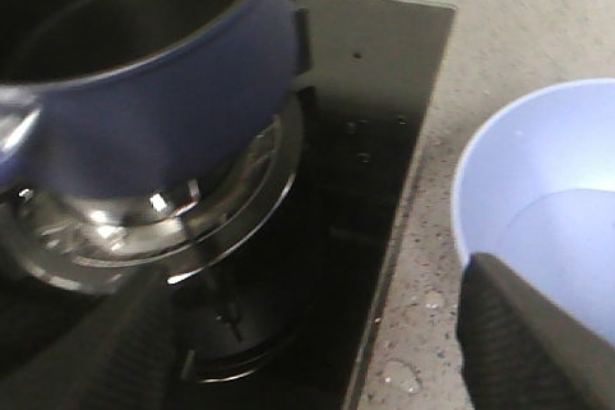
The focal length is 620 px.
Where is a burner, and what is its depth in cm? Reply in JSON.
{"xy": [77, 243], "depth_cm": 32.3}
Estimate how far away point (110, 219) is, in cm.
32.1
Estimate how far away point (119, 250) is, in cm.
31.8
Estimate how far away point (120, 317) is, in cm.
9.0
